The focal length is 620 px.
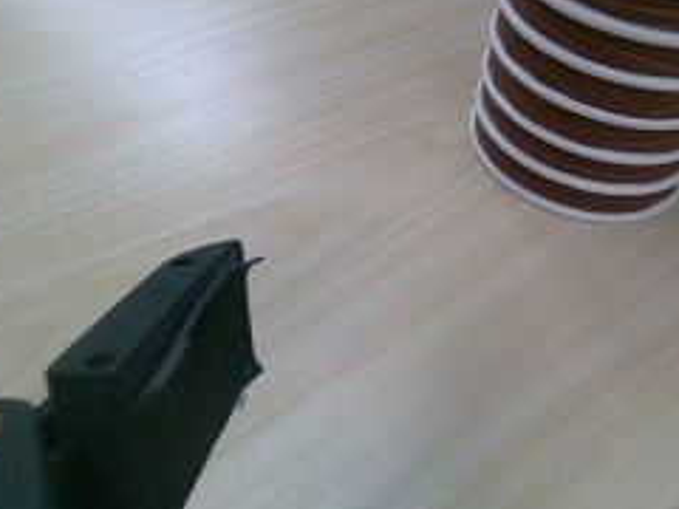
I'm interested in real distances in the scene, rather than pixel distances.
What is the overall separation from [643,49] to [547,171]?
0.053 meters

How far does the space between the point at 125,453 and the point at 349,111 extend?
19.9cm

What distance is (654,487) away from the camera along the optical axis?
0.503 ft

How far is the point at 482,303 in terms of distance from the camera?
7.52 inches

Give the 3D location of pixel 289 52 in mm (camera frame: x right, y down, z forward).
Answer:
(-21, -90, 276)

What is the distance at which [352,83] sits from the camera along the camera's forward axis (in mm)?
263

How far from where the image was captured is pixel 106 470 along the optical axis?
7.1 centimetres

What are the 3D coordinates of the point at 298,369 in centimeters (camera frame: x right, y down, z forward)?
(-1.1, 3.2, 17.7)

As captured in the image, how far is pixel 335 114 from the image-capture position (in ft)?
0.818

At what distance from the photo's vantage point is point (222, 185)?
0.223 meters

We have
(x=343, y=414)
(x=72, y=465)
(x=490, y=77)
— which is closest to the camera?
(x=72, y=465)

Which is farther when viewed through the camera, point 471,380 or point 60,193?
point 60,193

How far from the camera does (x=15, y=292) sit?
194 millimetres

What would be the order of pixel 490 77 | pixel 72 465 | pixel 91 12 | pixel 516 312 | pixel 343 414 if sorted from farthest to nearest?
pixel 91 12, pixel 490 77, pixel 516 312, pixel 343 414, pixel 72 465

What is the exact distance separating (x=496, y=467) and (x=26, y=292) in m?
0.144

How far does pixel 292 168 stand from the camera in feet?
0.751

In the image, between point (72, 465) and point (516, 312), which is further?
point (516, 312)

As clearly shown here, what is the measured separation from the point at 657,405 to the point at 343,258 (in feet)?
0.346

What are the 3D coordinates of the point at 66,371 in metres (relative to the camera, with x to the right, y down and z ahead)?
(-0.028, 0.012, 0.069)

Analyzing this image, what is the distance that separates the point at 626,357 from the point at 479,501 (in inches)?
2.57

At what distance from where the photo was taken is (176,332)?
0.080 meters

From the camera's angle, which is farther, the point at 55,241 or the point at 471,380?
the point at 55,241

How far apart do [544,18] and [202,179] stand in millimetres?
127
